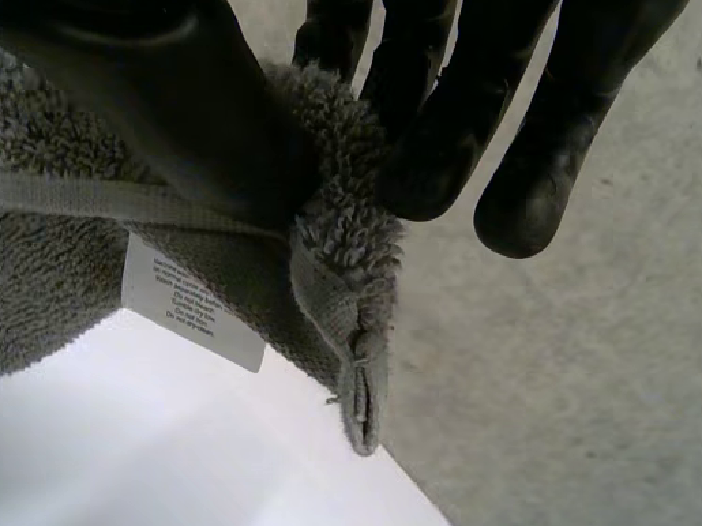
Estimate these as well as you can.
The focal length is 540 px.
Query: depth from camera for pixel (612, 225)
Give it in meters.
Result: 0.625m.
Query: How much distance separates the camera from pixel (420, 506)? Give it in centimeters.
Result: Depth: 71.1cm.
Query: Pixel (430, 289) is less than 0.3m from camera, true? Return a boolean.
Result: False
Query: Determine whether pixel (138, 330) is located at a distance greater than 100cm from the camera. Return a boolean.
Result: False
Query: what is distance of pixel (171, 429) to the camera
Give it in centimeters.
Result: It's about 48.4cm away.
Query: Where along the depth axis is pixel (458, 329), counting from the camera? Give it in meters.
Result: Somewhere near 0.697m.
